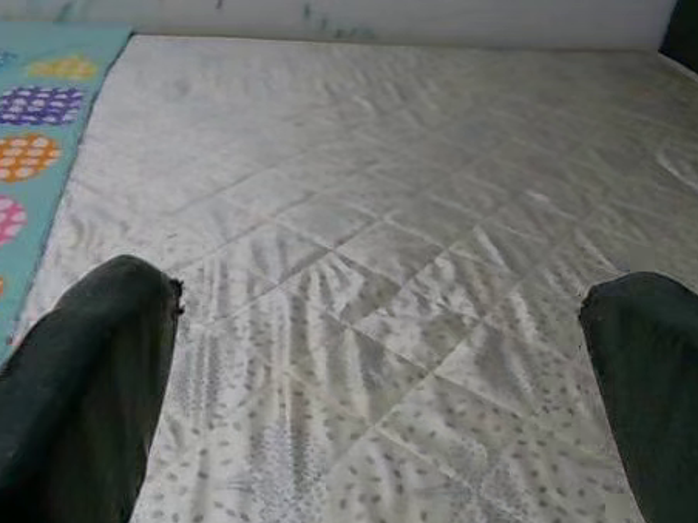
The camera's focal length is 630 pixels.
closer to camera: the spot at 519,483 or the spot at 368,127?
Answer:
the spot at 519,483
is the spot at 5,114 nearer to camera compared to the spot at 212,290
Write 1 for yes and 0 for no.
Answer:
0
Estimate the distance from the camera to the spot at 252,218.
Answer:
0.777 metres
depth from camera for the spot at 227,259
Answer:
0.705 metres
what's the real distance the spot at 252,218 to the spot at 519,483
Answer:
0.440 metres
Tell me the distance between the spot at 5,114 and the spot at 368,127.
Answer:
0.556 metres
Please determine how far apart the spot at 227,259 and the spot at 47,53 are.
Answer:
0.710 metres
